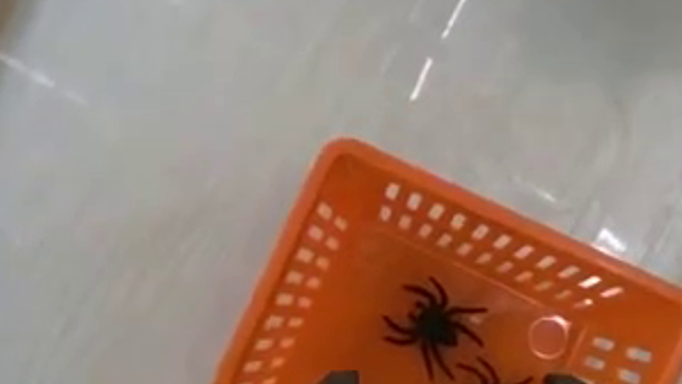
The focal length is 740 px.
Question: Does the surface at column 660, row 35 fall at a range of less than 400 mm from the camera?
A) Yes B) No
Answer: A)

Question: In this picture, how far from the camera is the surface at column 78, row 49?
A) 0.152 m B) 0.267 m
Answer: B)

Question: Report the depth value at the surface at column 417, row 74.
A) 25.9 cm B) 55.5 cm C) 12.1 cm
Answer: A)

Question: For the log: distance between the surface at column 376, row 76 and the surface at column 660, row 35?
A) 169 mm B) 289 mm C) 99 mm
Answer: C)

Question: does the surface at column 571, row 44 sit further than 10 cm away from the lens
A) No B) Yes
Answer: B)

